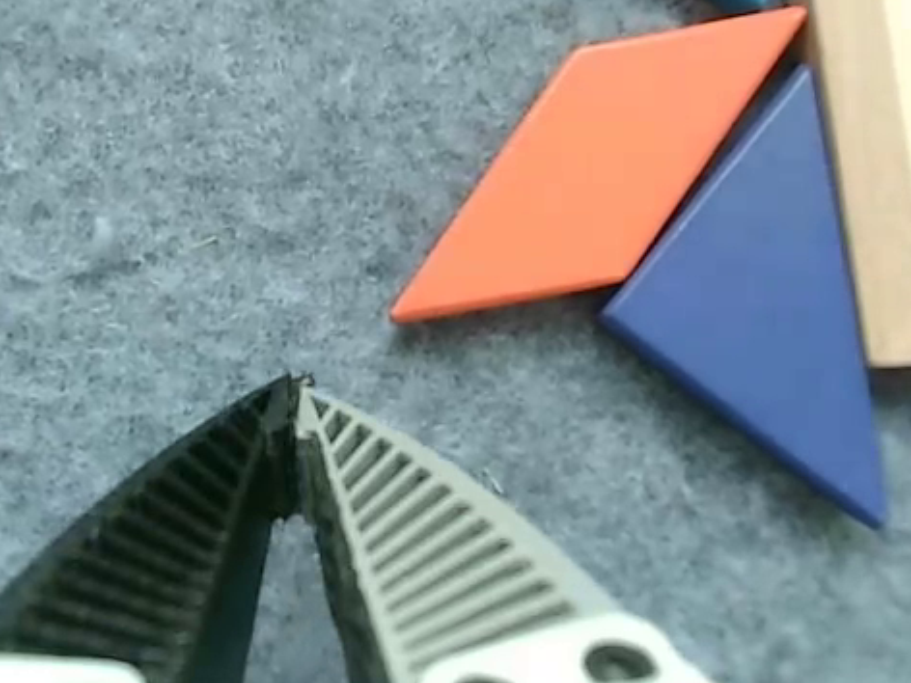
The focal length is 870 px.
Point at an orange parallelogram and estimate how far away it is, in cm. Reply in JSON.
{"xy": [608, 163], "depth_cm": 12.5}
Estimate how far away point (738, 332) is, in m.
0.121
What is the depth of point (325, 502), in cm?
10.7
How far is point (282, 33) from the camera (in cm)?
14.2
